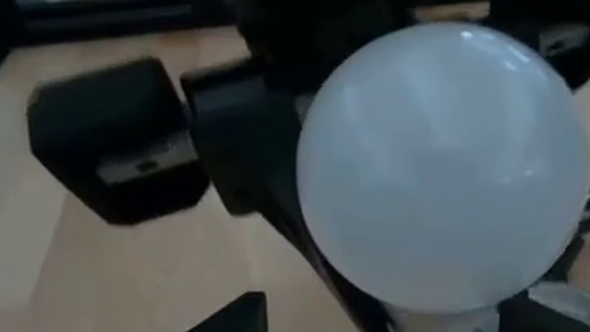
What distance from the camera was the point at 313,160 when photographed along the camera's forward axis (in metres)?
0.10

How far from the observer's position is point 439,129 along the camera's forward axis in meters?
0.09

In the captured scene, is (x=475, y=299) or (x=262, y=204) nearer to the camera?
(x=475, y=299)

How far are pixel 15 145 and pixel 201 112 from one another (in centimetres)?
36.4

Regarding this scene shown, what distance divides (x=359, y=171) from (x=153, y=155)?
9.6cm

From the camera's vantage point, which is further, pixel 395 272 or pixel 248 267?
pixel 248 267

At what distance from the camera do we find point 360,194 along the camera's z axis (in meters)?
0.10

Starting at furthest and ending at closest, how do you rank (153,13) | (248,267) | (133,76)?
(153,13) > (248,267) > (133,76)

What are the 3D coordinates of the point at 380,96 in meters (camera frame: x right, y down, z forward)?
(0.015, -0.012, 0.096)

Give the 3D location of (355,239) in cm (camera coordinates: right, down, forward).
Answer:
(1.1, 1.4, 9.7)

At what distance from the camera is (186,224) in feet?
1.21

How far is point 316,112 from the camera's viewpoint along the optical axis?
0.341ft

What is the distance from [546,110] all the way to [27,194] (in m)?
0.40

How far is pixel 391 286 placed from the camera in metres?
0.10

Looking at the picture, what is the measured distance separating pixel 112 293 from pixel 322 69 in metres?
0.22

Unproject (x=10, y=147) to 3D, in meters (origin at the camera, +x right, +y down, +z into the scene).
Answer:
(-0.234, -0.014, 0.460)

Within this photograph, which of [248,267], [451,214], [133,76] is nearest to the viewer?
[451,214]

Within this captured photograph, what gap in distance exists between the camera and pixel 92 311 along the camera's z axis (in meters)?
0.32

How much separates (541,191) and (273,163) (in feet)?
0.27

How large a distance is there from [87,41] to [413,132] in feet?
1.91

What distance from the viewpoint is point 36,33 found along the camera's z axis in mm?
603

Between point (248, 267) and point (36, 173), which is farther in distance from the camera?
point (36, 173)

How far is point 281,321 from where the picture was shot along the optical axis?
0.30 meters
